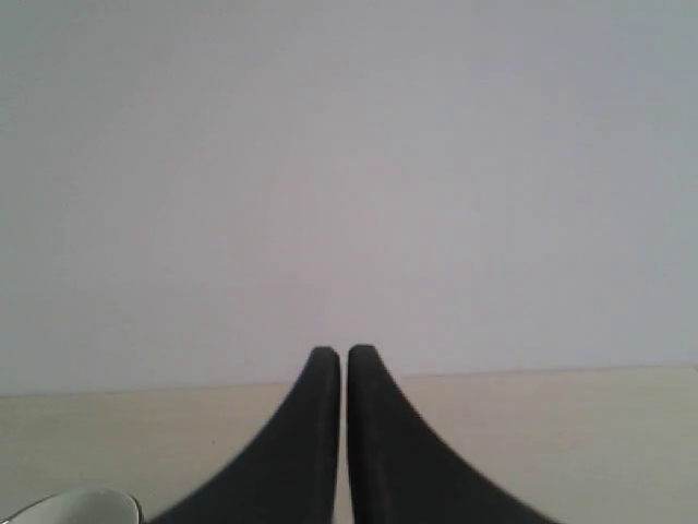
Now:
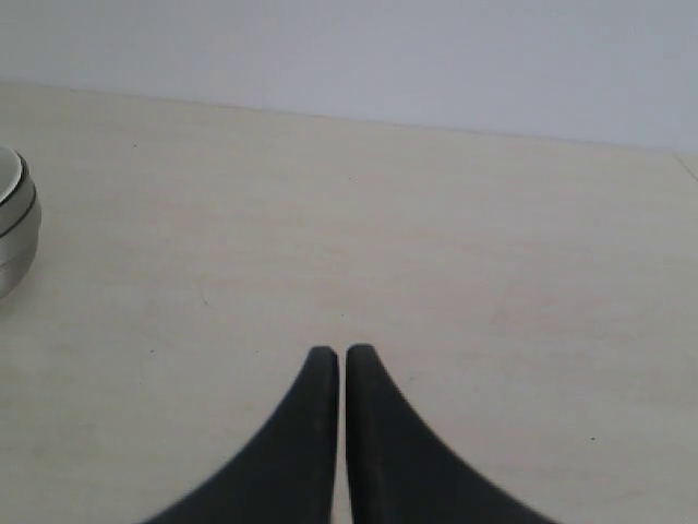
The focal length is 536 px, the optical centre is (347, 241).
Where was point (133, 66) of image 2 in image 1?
[210, 372]
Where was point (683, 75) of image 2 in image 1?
[677, 311]
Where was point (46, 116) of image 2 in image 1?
[143, 432]
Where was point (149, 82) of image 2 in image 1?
[224, 382]
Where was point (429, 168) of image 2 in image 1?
[472, 431]
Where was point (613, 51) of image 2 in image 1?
[608, 302]
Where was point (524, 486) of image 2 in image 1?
out of view
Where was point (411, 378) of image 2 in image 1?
out of view
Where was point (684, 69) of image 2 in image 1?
[676, 306]
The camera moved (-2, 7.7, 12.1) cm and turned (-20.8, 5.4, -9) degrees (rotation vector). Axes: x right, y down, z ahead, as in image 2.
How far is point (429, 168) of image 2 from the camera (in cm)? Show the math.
Same point in image 1: (472, 431)
Lens distortion: small
Without the rotation = (472, 431) rotated by (20.8, -5.4, 9) degrees = (399, 240)
Shift in y = 240 - 168 = 72 px
Pixels from centre = 240 - 241 = -1 px
Depth = (focal length * move down - pixels from centre * move ahead) / shift = (536 * 7.7 - (-1) * 12.1) / 72 = (4127.2 - (-12.1)) / 72 = 4139.3 / 72 = 57.5 cm
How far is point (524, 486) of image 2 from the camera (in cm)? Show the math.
Same point in image 1: out of view, so can't triangulate
Depth ≈ 29.0 cm
